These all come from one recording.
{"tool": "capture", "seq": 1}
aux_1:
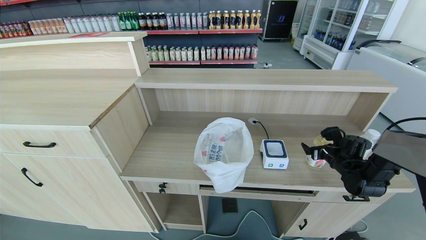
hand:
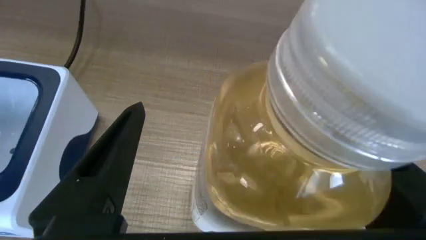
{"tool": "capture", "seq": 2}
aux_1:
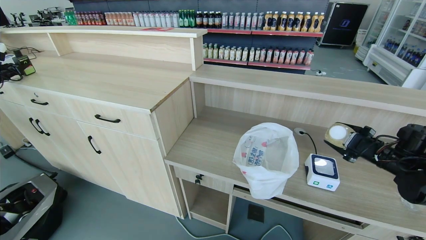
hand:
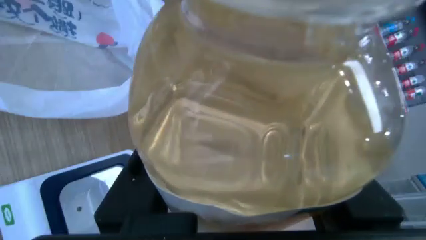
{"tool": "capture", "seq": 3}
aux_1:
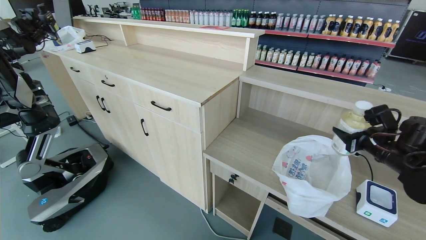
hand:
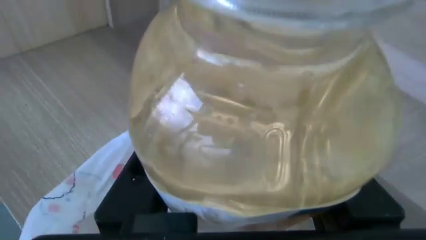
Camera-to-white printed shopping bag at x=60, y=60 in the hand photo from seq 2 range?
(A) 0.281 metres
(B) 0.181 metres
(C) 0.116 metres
(A)
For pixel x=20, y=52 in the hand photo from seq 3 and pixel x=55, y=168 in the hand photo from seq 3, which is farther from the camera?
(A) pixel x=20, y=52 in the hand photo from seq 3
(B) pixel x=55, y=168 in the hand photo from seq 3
(A)
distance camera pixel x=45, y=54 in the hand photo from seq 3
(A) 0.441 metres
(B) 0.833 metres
(A)
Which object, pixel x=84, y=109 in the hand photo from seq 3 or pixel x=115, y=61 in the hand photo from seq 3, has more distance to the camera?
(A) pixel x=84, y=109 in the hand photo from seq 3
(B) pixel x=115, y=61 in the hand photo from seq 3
(B)
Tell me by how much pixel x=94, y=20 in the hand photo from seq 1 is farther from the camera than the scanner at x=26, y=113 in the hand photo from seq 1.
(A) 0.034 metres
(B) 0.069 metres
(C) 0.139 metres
(C)
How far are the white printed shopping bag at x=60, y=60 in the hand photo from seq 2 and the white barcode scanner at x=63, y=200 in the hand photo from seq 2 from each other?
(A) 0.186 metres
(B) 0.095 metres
(A)
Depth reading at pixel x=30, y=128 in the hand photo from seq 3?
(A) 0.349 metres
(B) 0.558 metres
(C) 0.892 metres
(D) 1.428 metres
(A)
